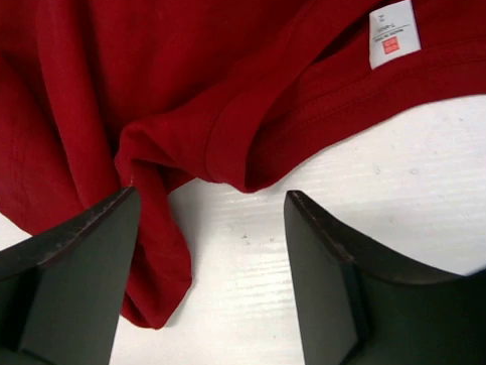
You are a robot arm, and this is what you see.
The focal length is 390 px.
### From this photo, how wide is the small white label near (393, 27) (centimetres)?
2.1cm

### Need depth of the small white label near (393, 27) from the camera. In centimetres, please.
18.6cm

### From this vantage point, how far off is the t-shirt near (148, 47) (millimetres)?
196mm

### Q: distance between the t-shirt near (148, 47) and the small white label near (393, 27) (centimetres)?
11.9cm

